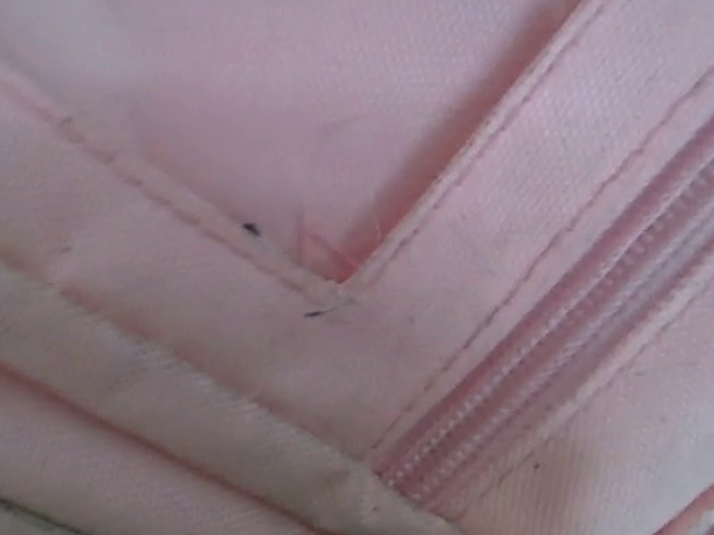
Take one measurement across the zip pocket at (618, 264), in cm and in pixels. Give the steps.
Real size: about 1.1 cm
Endpoints: (597, 244), (658, 302)
Apparent size = sqrt((658 - 597)^2 + (302 - 244)^2) = 84 px
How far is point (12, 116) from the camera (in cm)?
7.1
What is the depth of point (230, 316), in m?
0.081
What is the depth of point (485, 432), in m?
0.085
